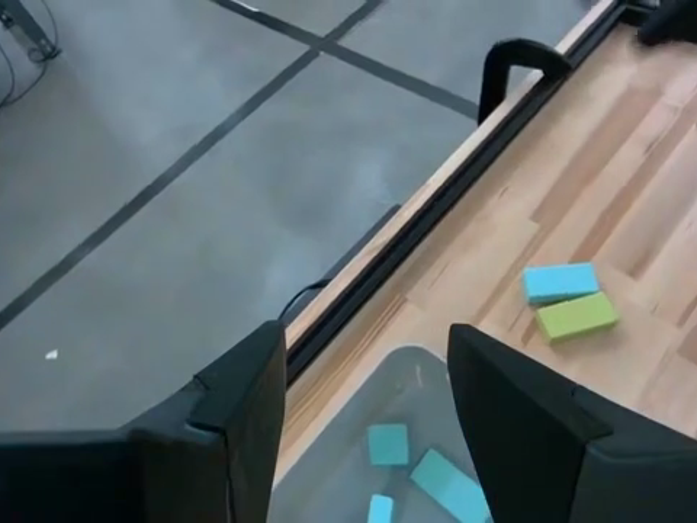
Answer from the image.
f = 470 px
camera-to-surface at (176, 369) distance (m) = 1.42
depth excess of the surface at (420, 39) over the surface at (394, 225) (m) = 1.52
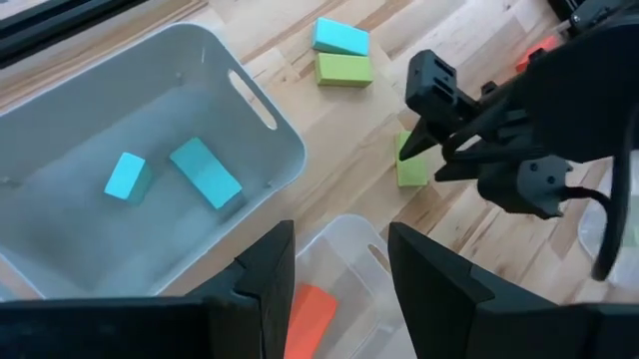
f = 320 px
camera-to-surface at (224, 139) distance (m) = 0.30
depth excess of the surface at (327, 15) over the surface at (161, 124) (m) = 0.08
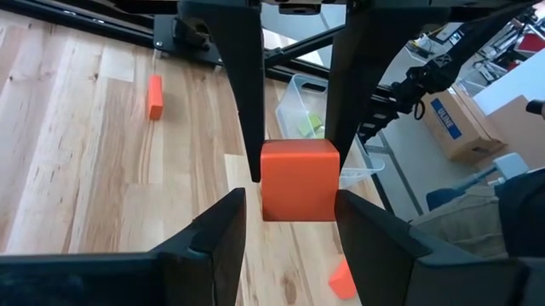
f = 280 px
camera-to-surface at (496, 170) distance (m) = 1.21
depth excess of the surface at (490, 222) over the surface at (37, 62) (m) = 0.29
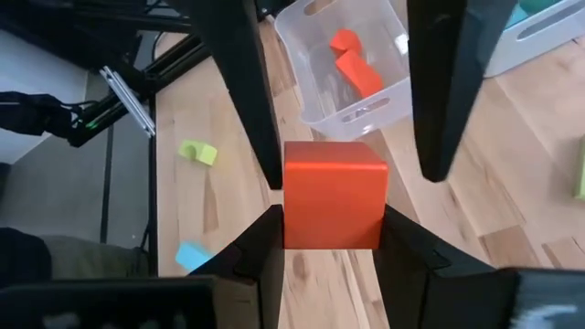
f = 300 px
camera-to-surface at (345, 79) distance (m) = 0.42
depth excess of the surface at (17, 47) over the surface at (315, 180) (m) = 2.52
